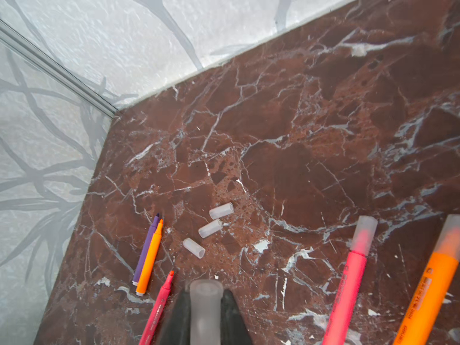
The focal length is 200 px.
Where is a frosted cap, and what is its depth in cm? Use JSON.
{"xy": [366, 227], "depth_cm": 20.7}
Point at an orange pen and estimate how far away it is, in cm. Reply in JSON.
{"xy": [153, 250], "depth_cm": 36.5}
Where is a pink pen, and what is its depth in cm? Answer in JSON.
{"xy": [346, 298], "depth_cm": 19.5}
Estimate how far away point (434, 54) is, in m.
0.236
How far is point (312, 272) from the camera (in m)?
0.228
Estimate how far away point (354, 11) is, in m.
0.316
